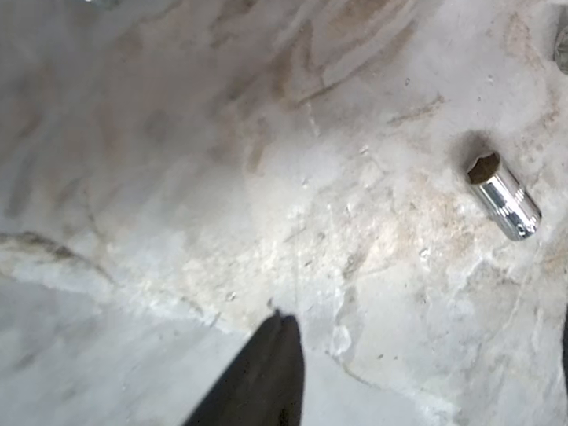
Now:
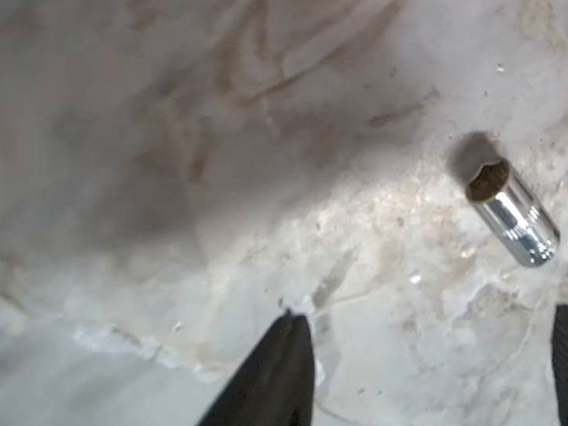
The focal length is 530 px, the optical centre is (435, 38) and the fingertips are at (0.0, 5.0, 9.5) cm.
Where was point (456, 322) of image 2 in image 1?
[458, 294]
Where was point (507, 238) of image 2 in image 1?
[498, 216]
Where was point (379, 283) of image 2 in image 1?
[395, 259]
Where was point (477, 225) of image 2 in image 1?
[474, 209]
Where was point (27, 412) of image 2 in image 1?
[107, 372]
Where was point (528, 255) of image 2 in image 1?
[516, 229]
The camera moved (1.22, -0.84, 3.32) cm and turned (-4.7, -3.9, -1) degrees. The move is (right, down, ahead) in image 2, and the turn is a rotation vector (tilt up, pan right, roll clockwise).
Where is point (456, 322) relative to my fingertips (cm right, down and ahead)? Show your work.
Same point in image 1: (458, 294)
Lens distortion: small
With the camera's turn undone = (458, 294) rotated by (4.7, 3.9, 1) degrees = (489, 244)
Parallax in y = 244 - 322 = -78 px
Pixels from centre = 244 - 38 = 206 px
Depth = (focal length * move down - pixels from centre * move ahead) / parallax = (530 * (-0.84) - 206 * 3.32) / (-78) = (-445.2 - 683.92) / (-78) = -1129.12 / (-78) = 14.5 cm
Right of the camera ~ 0.6 cm
Down from the camera ~ 7.3 cm
Offset = (right, down, depth) - fingertips = (0.6, 7.3, 14.5) - (0.0, 5.0, 9.5) = (0.6, 2.3, 5.0) cm
Between the fingers? no
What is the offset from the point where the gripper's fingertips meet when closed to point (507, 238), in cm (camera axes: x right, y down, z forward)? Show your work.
Same point in image 1: (498, 216)
Lens distortion: small
With the camera's turn undone = (498, 216) rotated by (4.7, 3.9, 1) degrees = (530, 172)
Parallax in y = 172 - 238 = -66 px
Pixels from centre = 172 - 38 = 134 px
Depth = (focal length * move down - pixels from centre * move ahead) / parallax = (530 * (-0.84) - 134 * 3.32) / (-66) = (-445.2 - 444.88) / (-66) = -890.08 / (-66) = 13.5 cm
Right of the camera ~ 1.8 cm
Down from the camera ~ 4.8 cm
Offset = (right, down, depth) - fingertips = (1.8, 4.8, 13.5) - (0.0, 5.0, 9.5) = (1.8, -0.2, 4.0) cm
Between the fingers? no
